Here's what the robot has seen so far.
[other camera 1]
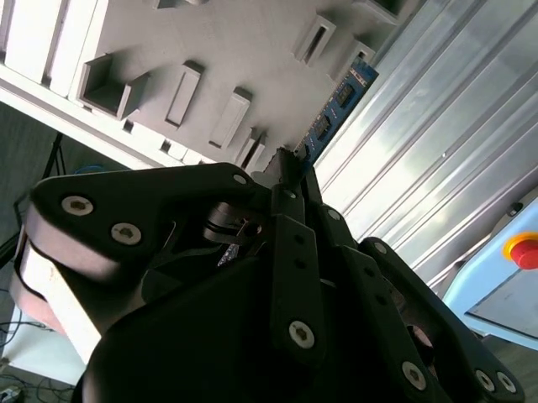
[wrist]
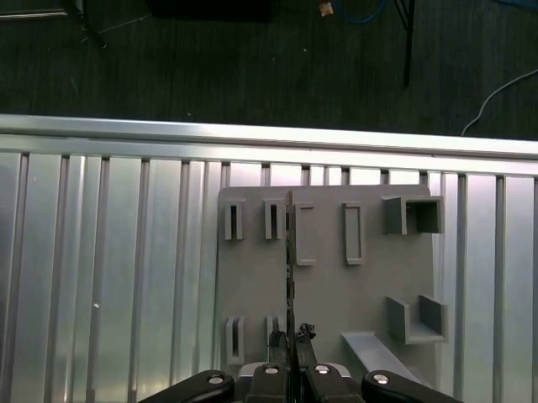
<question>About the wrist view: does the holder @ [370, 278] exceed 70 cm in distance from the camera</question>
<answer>No</answer>
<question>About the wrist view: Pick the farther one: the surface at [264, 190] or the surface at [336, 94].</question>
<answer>surface at [336, 94]</answer>
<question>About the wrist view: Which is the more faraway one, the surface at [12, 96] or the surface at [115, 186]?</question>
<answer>surface at [12, 96]</answer>
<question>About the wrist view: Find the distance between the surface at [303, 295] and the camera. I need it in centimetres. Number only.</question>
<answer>31.8</answer>
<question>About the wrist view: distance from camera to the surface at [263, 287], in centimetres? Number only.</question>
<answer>31.8</answer>
